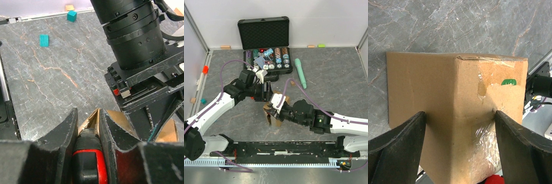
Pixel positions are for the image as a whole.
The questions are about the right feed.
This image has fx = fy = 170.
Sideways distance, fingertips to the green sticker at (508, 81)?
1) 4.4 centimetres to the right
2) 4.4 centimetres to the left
1
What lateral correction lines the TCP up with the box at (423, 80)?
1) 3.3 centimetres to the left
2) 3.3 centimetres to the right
1
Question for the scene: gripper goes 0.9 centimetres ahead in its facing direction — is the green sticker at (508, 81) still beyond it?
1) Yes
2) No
1
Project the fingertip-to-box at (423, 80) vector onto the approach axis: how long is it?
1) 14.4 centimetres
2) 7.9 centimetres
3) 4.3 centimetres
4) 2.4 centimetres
4
